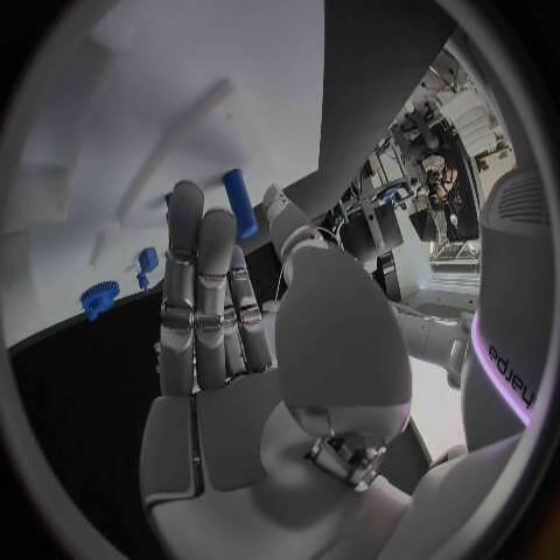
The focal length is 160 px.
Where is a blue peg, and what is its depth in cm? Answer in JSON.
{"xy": [239, 200], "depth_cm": 11.0}
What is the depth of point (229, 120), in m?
0.070
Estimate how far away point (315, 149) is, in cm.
14.2
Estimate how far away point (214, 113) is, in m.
0.061
